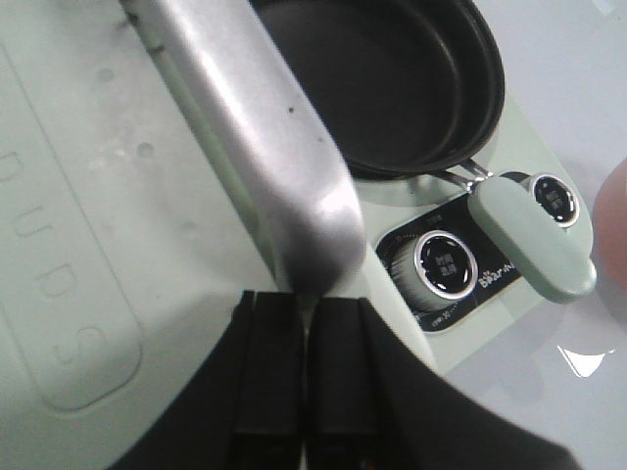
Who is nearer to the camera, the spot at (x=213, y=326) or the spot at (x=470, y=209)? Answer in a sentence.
Of the spot at (x=213, y=326) and the spot at (x=470, y=209), the lower depth value goes to the spot at (x=213, y=326).
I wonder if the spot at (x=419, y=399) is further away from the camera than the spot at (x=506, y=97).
no
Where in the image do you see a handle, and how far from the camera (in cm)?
(x=258, y=146), 9 centimetres
